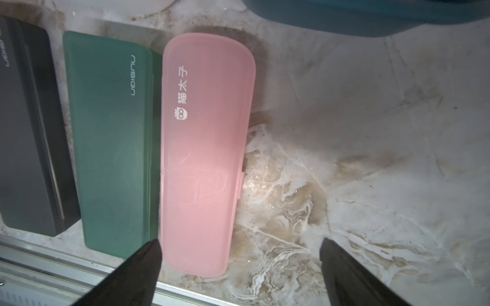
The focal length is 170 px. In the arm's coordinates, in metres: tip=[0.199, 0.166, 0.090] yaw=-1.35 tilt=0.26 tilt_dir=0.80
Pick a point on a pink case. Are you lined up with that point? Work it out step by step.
Pink case: pixel (206, 148)
Spot straight below the gripper: (253, 185)
Error right in the image ≈ -0.039 m
Error up in the image ≈ 0.040 m
Image right, in the arm's axes = (cos(yaw), sin(yaw)) = (cos(-1.35), sin(-1.35)) = (0.219, -0.976)
Image up, in the arm's axes = (-sin(yaw), cos(yaw)) = (0.976, 0.219)
Move = error right * image right + error up * image up = -0.039 * (0.219, -0.976) + 0.040 * (0.976, 0.219) = (0.030, 0.047) m
Goal = tip + move = (0.199, 0.166) + (0.030, 0.047) = (0.229, 0.213) m
Length of the move = sqrt(0.030^2 + 0.047^2) = 0.056 m
Lined up (within 0.02 m)? 0.056 >= 0.02, so no
